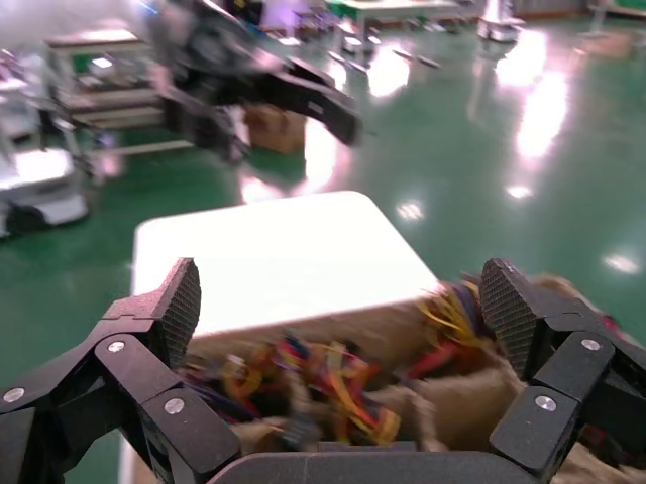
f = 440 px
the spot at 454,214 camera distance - 2.371 meters
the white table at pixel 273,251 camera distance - 0.936 meters
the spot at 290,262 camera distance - 0.907 meters
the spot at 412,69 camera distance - 4.765 meters
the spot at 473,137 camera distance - 3.215 meters
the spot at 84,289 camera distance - 1.859 meters
